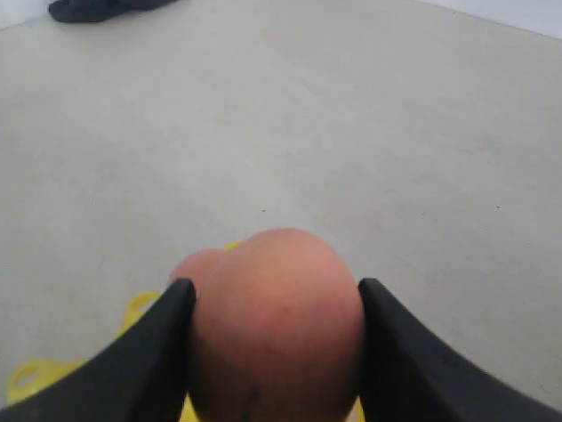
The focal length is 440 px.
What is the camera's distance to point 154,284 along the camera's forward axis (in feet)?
0.864

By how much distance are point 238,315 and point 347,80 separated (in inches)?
14.96

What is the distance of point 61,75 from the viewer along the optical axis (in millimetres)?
514

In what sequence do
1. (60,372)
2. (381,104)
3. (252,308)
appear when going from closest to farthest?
1. (252,308)
2. (60,372)
3. (381,104)

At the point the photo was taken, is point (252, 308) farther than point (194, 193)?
No

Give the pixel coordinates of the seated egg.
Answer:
[196,263]

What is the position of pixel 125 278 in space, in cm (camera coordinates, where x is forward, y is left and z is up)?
(26.9, 9.4, -4.1)

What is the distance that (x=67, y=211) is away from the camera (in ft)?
1.060

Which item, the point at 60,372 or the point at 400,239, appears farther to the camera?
the point at 400,239

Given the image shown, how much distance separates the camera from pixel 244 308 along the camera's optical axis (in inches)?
3.66

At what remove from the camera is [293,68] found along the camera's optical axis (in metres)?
0.466

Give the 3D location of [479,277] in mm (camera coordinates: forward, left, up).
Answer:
(244, -109, -36)

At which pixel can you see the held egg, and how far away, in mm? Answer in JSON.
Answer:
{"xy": [276, 327], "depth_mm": 90}

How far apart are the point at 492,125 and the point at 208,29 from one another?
15.52 inches

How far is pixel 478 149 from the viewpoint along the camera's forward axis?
32.9 centimetres

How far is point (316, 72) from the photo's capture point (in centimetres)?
45.3

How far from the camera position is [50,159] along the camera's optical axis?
0.378 m

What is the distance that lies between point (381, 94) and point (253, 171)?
0.154 m

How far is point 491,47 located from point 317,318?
462mm
